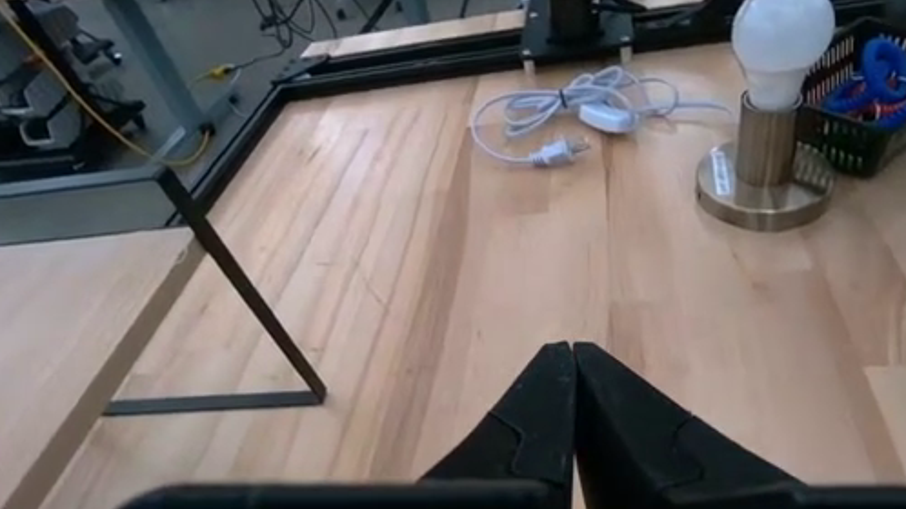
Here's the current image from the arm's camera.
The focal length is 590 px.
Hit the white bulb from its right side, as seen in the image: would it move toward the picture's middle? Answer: yes
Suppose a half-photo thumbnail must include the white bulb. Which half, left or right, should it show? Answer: right
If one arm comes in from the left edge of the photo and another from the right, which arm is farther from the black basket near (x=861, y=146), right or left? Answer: left
